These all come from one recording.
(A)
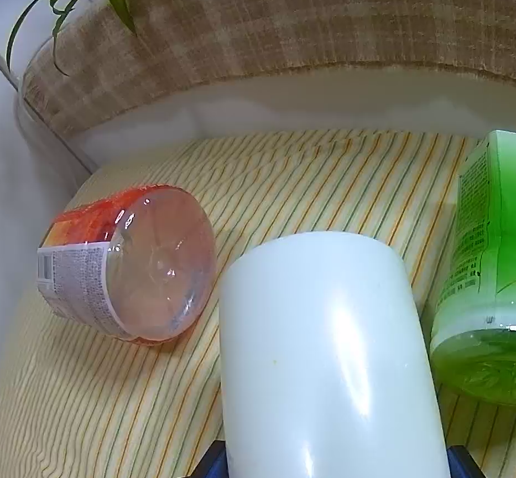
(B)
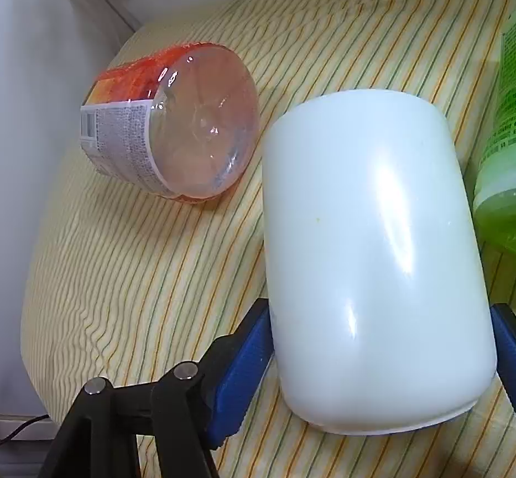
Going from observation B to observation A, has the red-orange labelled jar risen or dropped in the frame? dropped
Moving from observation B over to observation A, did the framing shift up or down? up
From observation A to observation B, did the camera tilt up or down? down
